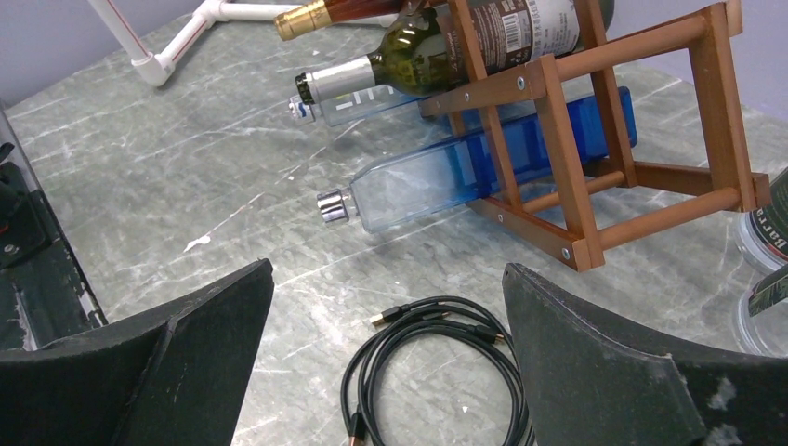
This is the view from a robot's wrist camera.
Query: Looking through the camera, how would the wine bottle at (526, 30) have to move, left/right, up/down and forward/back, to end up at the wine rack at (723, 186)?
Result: Right by 9.6 cm, down by 14.3 cm and back by 9.4 cm.
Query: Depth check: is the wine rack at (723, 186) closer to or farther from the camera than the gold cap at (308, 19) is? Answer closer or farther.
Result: Closer.
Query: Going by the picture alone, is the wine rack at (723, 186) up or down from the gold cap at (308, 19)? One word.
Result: Down.
